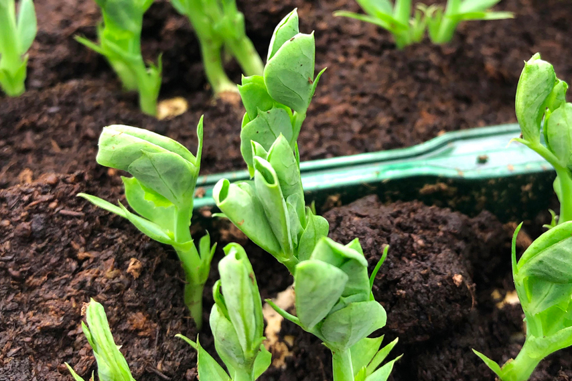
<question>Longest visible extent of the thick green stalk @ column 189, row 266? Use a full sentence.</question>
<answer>Measured end to end, the thick green stalk @ column 189, row 266 is approximately 1.0 in.</answer>
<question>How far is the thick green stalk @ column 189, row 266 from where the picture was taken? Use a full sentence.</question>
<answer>The estimated depth of the thick green stalk @ column 189, row 266 from the camera is 6.6 in.</answer>
